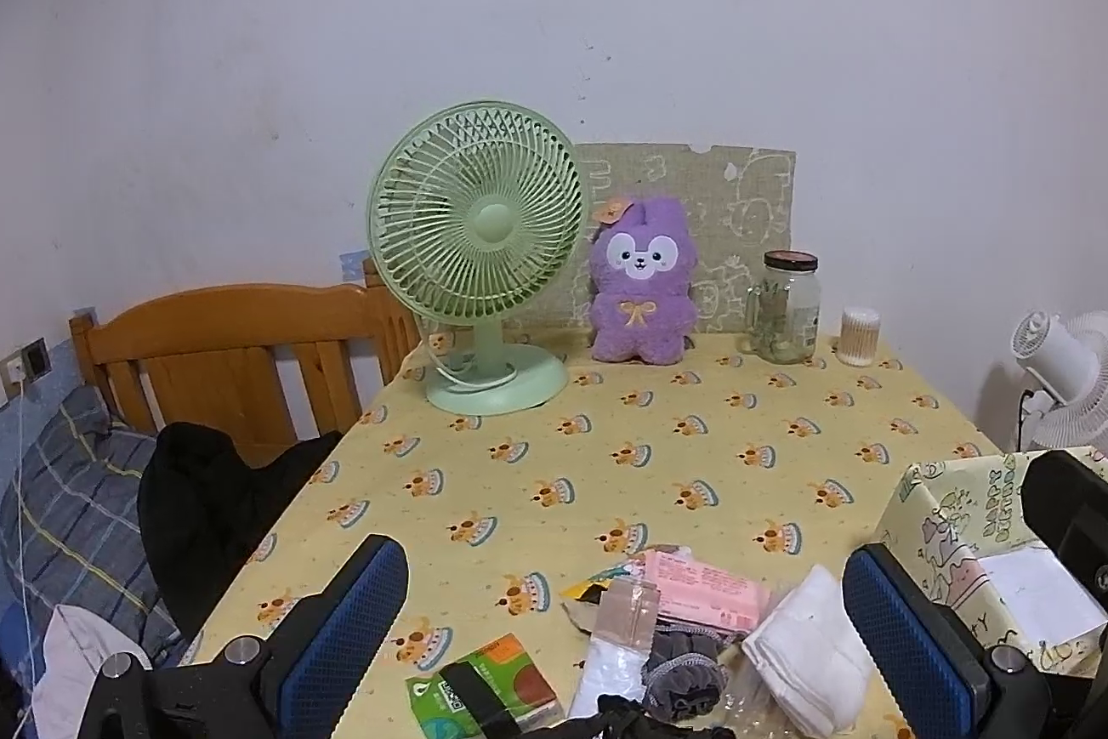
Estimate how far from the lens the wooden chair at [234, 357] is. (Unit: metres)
About 0.738 metres
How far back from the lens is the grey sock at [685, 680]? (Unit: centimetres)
About 22.5 centimetres
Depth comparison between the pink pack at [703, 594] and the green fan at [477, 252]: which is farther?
The green fan
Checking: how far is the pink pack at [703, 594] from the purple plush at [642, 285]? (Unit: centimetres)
About 43.5 centimetres
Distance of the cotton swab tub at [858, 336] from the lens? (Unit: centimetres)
About 65.0 centimetres
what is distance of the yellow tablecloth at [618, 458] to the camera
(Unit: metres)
About 0.472 metres
